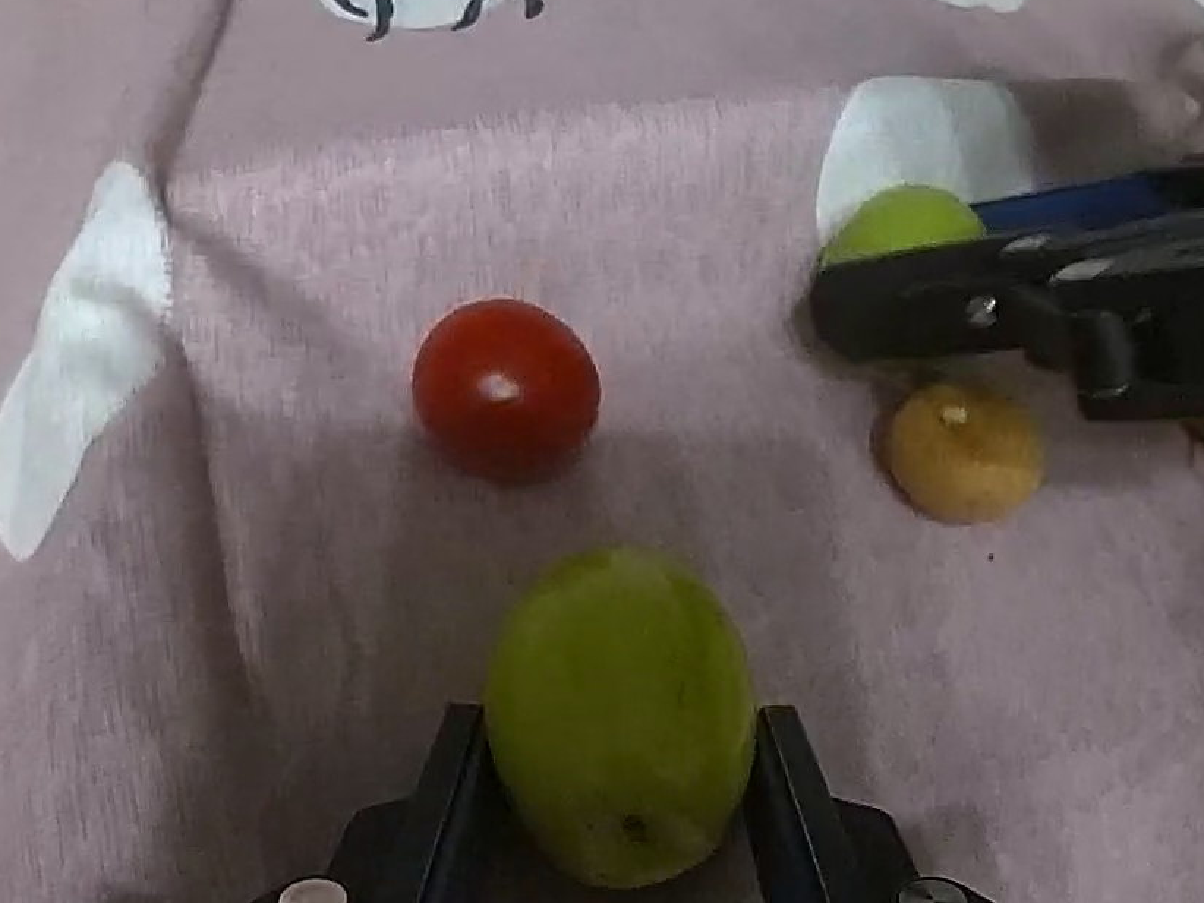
is the green apple at <618, 690> narrow enough for a gripper opening of 1.3 cm? Answer yes or no.
No

where is the tomato at <504, 387> relative to the green apple at <618, 690> in camera left/right, up/down, forward/back terms? Use centimeters.
Left 1.8 cm, up 3.9 cm, forward 3.7 cm

Is the tomato at <504, 387> more than 1.9 cm wide? Answer yes or no.
Yes

